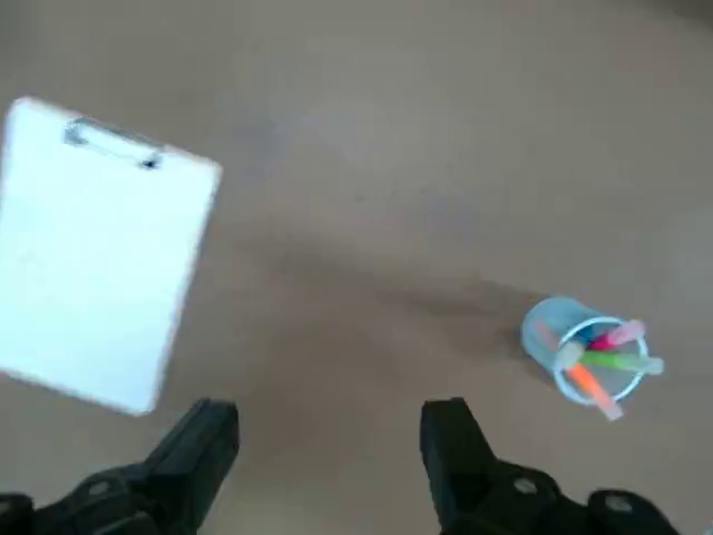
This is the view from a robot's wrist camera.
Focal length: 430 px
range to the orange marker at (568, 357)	40.0 cm
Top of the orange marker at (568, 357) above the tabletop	11.1 cm
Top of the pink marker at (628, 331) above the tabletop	11.6 cm
